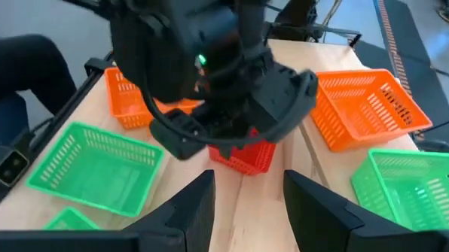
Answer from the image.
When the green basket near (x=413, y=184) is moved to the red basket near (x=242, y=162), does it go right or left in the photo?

left

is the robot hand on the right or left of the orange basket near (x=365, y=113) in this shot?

left

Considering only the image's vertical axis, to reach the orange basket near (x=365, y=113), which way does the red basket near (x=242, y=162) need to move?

up

